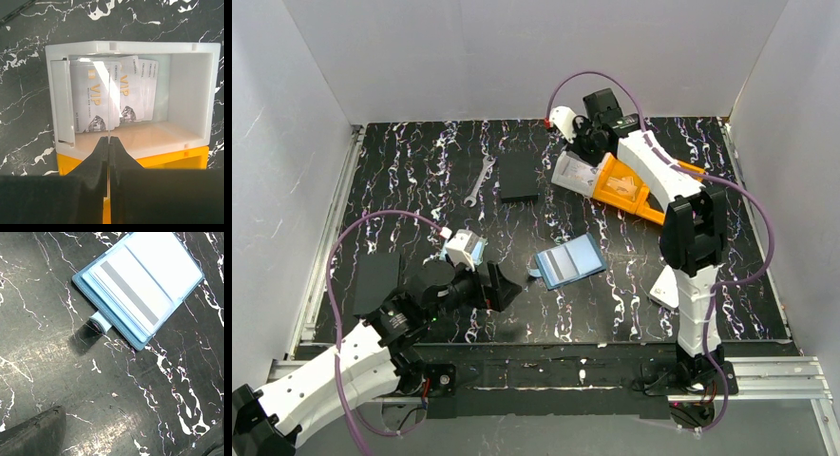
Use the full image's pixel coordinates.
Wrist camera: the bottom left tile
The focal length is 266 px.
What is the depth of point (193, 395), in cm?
33.4
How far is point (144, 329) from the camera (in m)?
0.295
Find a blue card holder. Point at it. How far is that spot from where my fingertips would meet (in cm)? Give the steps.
Where the fingertips would meet: at (143, 413), depth ~ 14.9 cm
Blue card holder: at (137, 284), depth ~ 30.0 cm
Ahead = object depth - fingertip depth = 30.0 - 14.9 = 15.1 cm
Right of the fingertips ~ -0.8 cm
Down from the fingertips ~ -12.8 cm
Distance = sqrt(ahead**2 + right**2 + down**2) = sqrt(15.1**2 + (-0.8)**2 + (-12.8)**2) = 19.8 cm
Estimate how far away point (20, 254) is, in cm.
25.1
